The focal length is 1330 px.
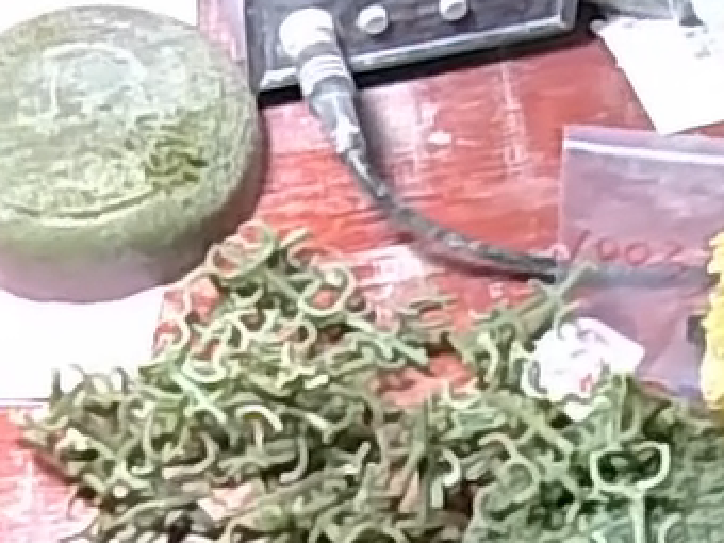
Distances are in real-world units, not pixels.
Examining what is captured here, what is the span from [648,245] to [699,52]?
9.1cm

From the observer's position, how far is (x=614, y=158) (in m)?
0.446

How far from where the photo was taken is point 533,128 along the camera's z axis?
457mm

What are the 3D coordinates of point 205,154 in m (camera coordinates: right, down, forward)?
(-0.049, -0.036, 0.411)

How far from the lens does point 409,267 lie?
0.423 meters

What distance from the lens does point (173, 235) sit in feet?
1.328

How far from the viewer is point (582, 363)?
1.315ft

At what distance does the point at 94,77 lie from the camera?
0.422 m

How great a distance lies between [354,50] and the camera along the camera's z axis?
447mm

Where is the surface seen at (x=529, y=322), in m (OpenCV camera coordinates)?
(0.050, 0.015, 0.400)

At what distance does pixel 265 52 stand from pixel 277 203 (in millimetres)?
50

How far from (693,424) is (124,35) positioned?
0.705ft

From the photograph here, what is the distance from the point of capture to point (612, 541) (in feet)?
1.129

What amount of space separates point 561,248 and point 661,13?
112 millimetres

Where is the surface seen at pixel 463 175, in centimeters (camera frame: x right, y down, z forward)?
(3.4, -3.2, 44.6)

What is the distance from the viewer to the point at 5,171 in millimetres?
402
